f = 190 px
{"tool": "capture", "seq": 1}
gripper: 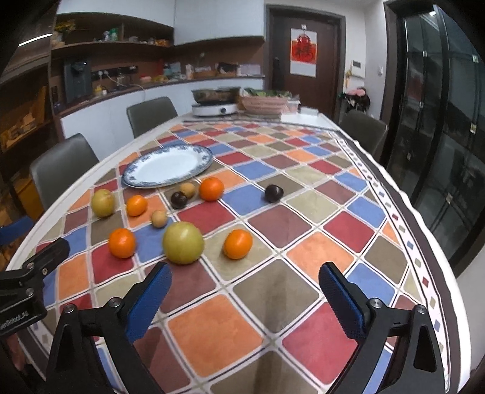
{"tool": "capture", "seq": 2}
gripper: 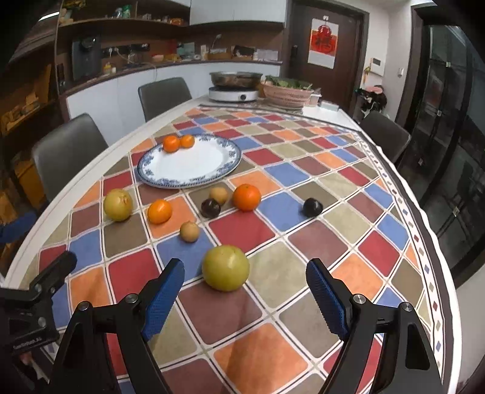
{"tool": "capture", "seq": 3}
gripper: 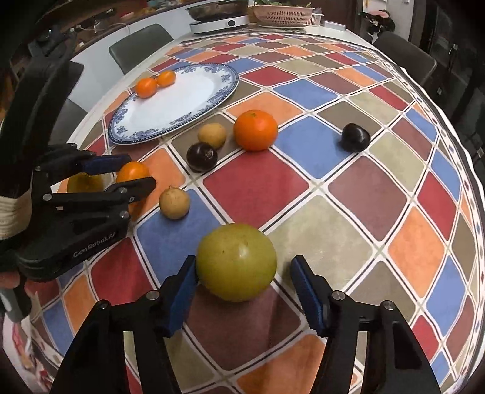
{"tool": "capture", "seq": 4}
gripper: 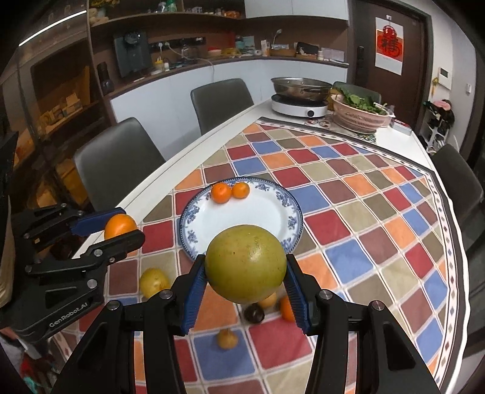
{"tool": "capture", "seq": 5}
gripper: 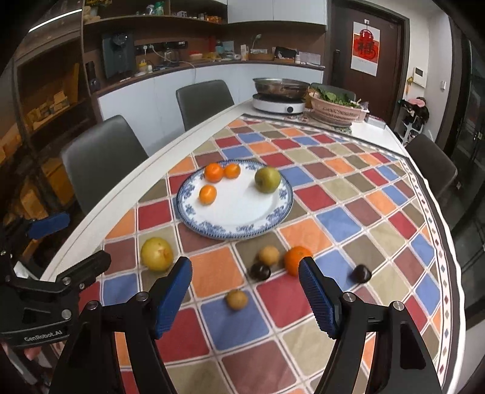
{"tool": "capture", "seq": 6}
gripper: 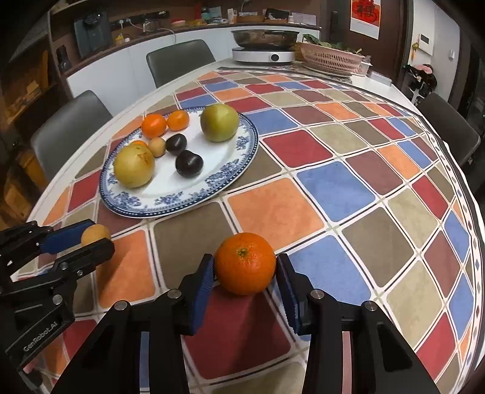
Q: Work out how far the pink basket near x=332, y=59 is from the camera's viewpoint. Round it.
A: 0.39 m
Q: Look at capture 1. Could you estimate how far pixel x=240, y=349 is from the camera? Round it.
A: 0.13 m
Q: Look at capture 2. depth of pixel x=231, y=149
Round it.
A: 0.39 m
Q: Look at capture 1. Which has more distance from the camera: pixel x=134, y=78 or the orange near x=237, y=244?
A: pixel x=134, y=78
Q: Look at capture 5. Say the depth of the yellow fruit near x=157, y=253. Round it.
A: 0.22 m
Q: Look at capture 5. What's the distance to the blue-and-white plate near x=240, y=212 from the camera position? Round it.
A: 0.32 m
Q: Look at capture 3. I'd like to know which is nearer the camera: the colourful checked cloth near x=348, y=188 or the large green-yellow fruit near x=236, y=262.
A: the large green-yellow fruit
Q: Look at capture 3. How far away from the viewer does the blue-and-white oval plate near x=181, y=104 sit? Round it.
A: 0.22 m
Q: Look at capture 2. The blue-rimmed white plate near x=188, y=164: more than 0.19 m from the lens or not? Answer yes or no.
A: yes
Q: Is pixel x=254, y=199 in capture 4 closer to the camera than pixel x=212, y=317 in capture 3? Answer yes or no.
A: no
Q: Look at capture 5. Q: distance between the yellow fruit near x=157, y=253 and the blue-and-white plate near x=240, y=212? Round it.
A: 0.16 m
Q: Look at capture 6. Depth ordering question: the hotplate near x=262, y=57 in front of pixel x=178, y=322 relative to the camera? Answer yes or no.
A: no
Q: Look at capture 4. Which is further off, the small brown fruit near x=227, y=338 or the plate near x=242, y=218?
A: the plate
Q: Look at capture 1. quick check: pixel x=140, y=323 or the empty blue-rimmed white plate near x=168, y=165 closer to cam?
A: pixel x=140, y=323
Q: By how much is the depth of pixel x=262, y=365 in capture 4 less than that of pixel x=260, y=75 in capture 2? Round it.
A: 0.55 m
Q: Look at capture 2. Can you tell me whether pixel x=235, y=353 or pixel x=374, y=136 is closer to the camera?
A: pixel x=235, y=353
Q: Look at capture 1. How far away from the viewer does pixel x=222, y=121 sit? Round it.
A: 0.74 m
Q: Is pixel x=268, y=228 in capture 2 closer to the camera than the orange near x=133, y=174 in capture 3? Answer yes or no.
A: no
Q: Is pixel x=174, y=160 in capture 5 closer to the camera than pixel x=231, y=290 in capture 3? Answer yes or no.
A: no
